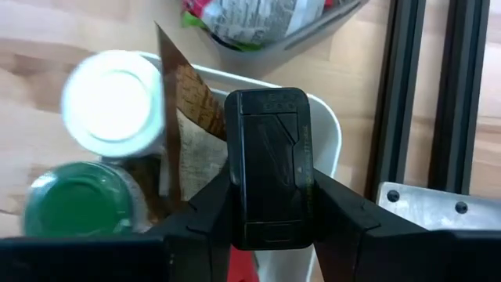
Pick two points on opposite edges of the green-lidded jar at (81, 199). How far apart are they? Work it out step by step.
Physical size ≈ 4.6 cm
Edges: (26, 201), (143, 197)
Apparent size = √((143 − 26)² + (201 − 197)²) = 117 px
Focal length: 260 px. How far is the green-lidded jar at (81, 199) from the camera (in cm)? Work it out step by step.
Depth = focal length × physical size ÷ apparent size = 260 × 4.6 ÷ 117 = 10.2 cm
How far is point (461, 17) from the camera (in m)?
0.217
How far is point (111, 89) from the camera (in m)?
0.106
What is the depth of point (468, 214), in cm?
19.6
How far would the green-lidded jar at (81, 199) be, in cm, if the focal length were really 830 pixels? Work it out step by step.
Depth = focal length × physical size ÷ apparent size = 830 × 4.6 ÷ 117 = 32.6 cm
